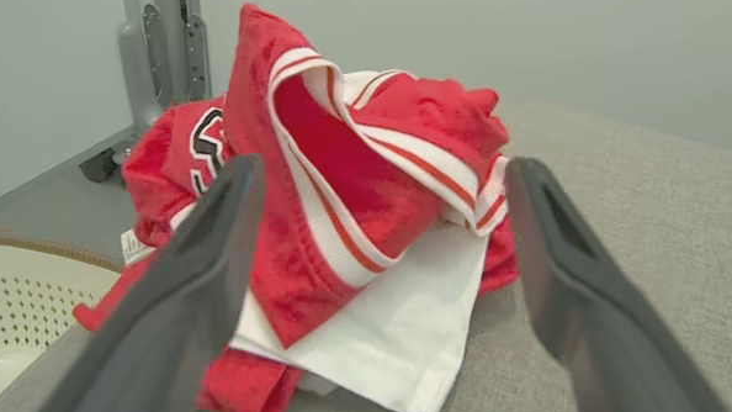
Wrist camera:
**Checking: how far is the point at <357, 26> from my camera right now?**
Looks like 33.9 in.

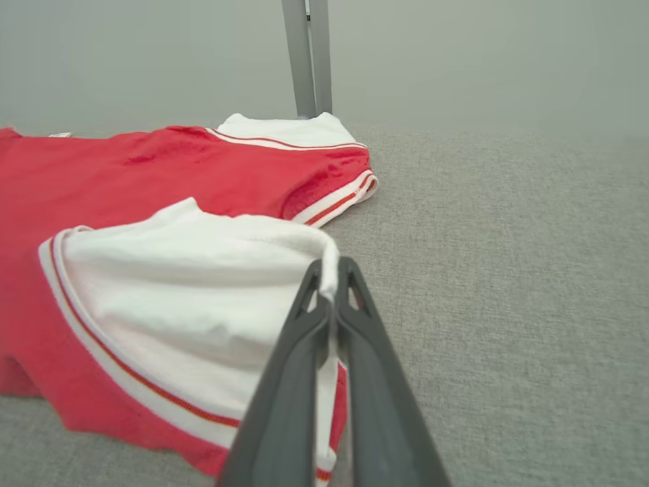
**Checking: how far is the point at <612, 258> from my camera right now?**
Looks like 7.7 in.

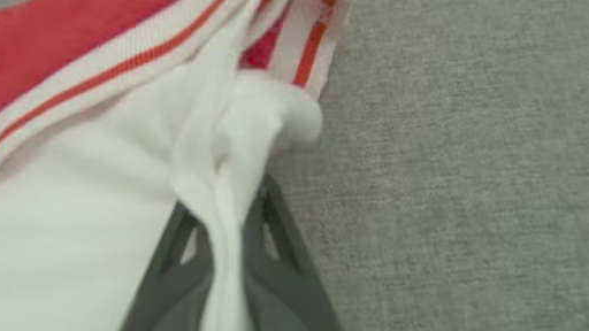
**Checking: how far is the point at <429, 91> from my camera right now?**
Looks like 6.3 in.

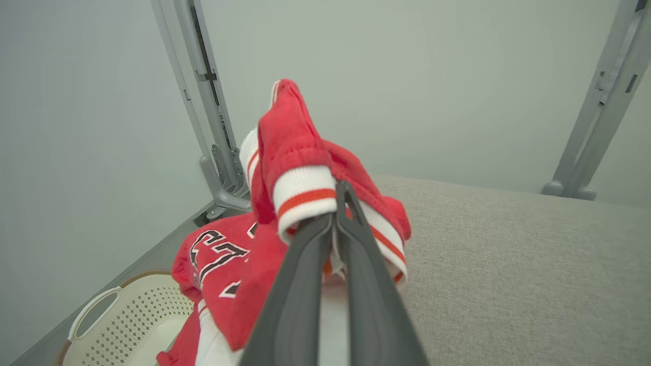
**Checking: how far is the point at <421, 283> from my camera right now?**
Looks like 9.8 in.

